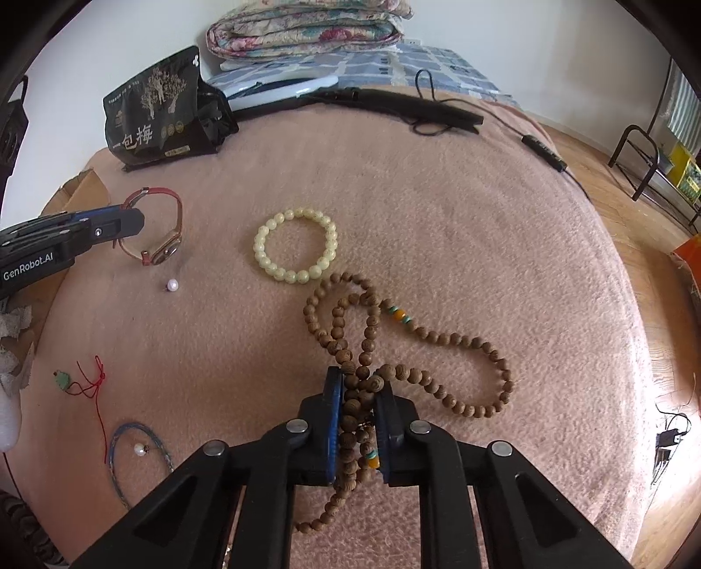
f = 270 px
1. What is the Euclidean distance between the pink blanket @ (438,197) and the spot at (534,348)?
0.133 meters
2. camera to the pink blanket @ (438,197) distance pls
0.195 meters
3. Is the spot at (391,279) nearer the camera than the spot at (254,114), or is it the reverse?
the spot at (391,279)
4. Ranking the spot at (472,217) and the spot at (475,349) by distance from the camera, which comes out farther?
the spot at (472,217)
5. I want to know how far the spot at (296,395) is from the camera.
0.130 meters
